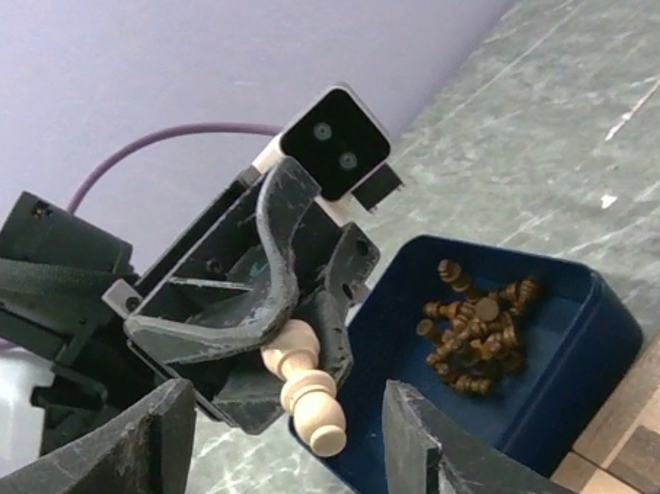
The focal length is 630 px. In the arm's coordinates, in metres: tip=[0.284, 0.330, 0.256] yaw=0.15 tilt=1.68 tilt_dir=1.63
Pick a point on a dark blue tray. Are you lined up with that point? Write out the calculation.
Dark blue tray: pixel (558, 394)
Spot straight below the gripper: (320, 419)
Error right in the picture ≈ 0.005 m
Error up in the picture ≈ 0.131 m
Picture right, in the arm's axes = (cos(yaw), sin(yaw)) = (cos(0.15), sin(0.15)) = (0.989, 0.149)
Picture up, in the arm's axes = (-sin(yaw), cos(yaw)) = (-0.149, 0.989)
Move = error right · picture right + error up · picture up = 0.005 · (0.989, 0.149) + 0.131 · (-0.149, 0.989) = (-0.015, 0.130) m
New position = tip + move = (0.284, 0.330) + (-0.015, 0.130) = (0.269, 0.460) m
Distance to move = √((-0.015)² + 0.130²) = 0.131 m
Lined up (within 0.02 m)? 0.131 ≥ 0.02, so no
